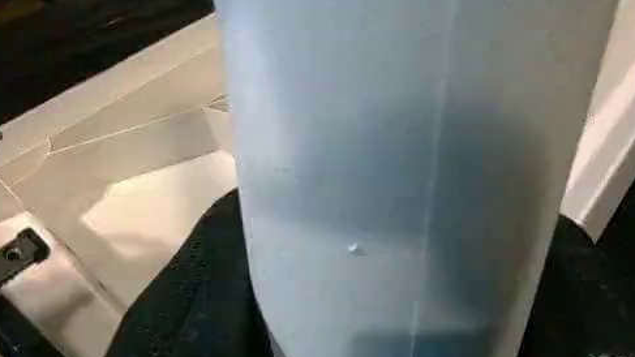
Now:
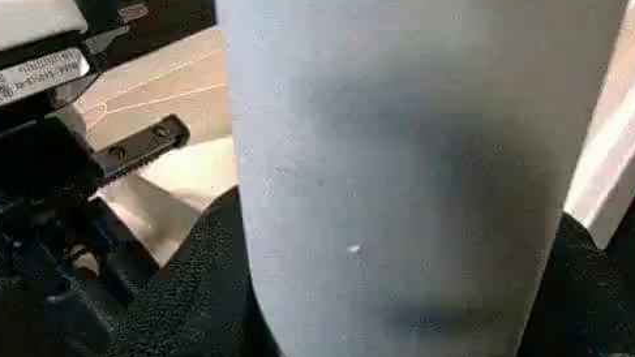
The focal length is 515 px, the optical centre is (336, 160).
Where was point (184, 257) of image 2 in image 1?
on the gripper
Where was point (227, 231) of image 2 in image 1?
on the gripper
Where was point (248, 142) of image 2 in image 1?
on the gripper
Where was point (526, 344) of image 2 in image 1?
on the gripper
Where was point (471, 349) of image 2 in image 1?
on the gripper
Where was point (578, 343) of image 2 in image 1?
on the gripper
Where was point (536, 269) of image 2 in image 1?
on the gripper
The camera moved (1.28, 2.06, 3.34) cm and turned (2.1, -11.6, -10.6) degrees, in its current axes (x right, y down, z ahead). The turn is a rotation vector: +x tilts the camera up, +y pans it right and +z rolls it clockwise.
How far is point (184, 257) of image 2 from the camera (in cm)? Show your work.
Match in image 1: it moves with the camera, so can't triangulate
Estimated depth ≈ 7.5 cm
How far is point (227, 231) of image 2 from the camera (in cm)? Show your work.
Match in image 1: it moves with the camera, so can't triangulate
Estimated depth ≈ 8.0 cm
